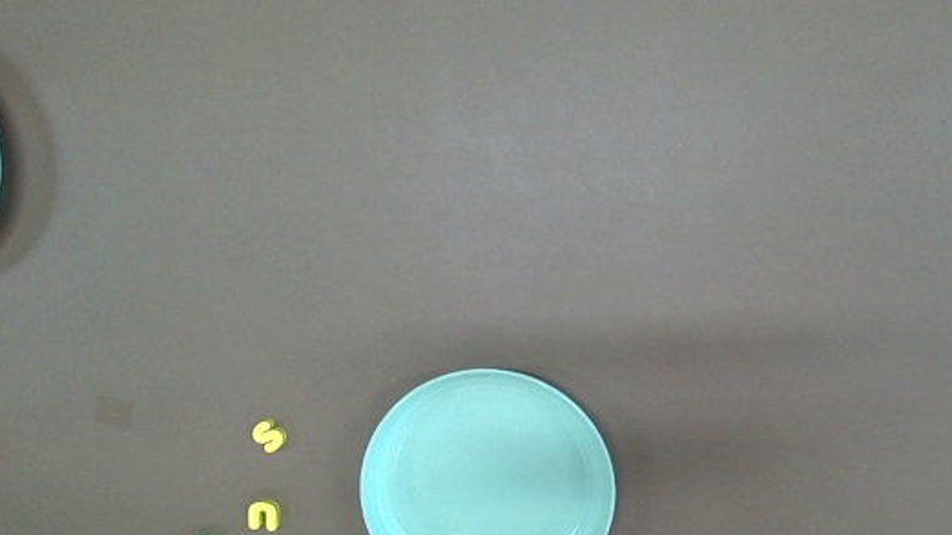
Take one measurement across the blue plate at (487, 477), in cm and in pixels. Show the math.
Physical span ≈ 19.7 cm
Opposite edges: (362, 490), (613, 490)
Span in the image = 613 - 362 = 251 px
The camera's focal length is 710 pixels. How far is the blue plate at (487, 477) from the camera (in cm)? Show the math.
Depth = focal length · physical span / span in the image = 710 · 19.7 / 251 = 55.7 cm
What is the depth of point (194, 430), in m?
0.572
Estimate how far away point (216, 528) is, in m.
0.585
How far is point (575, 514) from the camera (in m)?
0.570
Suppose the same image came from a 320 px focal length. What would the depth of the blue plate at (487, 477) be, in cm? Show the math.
Depth = focal length · physical span / span in the image = 320 · 19.7 / 251 = 25.1 cm
